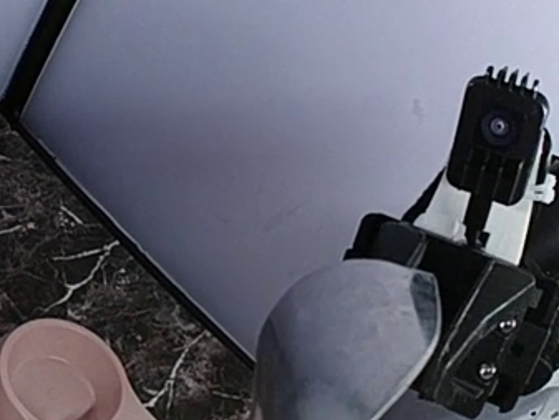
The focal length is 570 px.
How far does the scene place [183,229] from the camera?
32.06 inches

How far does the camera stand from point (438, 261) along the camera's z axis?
9.26 inches

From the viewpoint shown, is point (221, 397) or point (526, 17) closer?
point (526, 17)

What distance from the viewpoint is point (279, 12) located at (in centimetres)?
67.5

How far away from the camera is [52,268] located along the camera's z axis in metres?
0.665

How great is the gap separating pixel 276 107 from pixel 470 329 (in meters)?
0.544

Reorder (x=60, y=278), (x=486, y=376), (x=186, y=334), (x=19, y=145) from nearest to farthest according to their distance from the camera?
1. (x=486, y=376)
2. (x=60, y=278)
3. (x=186, y=334)
4. (x=19, y=145)

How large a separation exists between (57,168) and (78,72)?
0.157 meters

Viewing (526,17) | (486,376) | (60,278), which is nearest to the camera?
(486,376)

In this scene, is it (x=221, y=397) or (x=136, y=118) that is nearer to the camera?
(x=221, y=397)

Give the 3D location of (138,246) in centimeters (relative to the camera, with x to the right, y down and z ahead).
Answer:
(-21.3, 5.7, 84.7)

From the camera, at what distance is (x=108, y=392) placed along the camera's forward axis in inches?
21.78

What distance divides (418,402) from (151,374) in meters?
0.374

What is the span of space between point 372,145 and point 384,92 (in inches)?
2.59

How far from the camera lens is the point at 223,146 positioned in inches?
29.68

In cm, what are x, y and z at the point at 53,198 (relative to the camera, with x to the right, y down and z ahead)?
(-31.4, -1.4, 75.3)

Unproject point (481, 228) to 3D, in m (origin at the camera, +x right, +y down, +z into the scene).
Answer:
(0.091, 0.009, 0.246)

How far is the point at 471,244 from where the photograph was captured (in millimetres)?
246

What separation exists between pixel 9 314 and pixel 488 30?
62.3cm

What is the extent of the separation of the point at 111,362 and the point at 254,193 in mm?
300

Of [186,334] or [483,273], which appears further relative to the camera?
[186,334]

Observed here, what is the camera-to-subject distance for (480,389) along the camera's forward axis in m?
0.211

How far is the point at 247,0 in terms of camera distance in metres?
0.687
